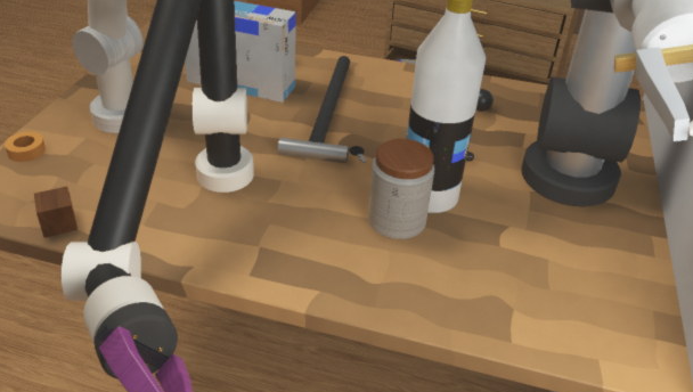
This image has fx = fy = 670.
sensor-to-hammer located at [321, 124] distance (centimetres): 110
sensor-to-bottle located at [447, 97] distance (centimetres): 86
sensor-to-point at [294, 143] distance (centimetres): 105
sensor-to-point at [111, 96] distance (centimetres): 107
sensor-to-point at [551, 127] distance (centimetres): 95
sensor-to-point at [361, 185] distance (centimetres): 102
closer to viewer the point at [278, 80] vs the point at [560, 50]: point at [278, 80]
